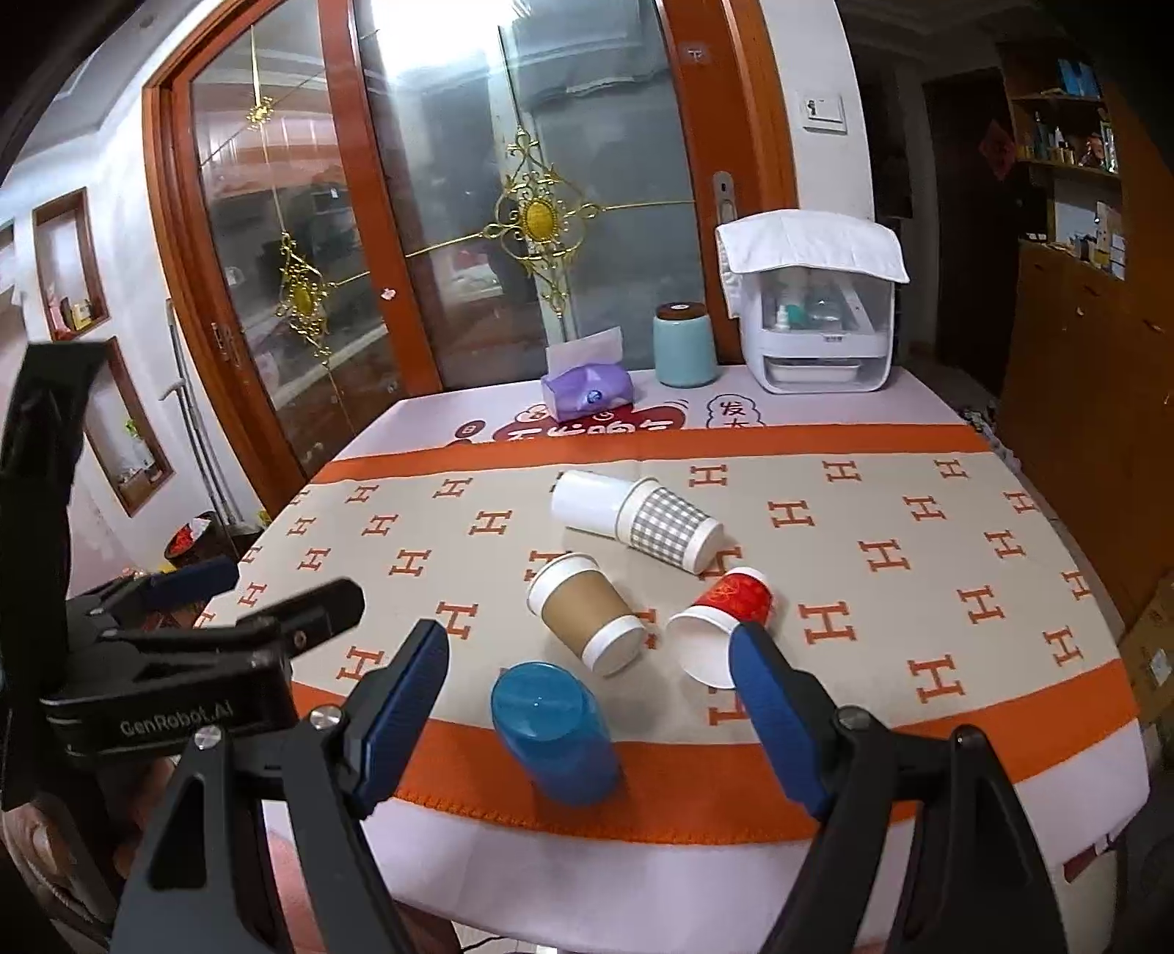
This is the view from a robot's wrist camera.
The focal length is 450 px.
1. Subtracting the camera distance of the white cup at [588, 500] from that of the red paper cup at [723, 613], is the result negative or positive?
negative
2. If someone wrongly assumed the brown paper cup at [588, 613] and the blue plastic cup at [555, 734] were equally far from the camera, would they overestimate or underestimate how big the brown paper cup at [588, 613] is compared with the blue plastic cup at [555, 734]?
underestimate
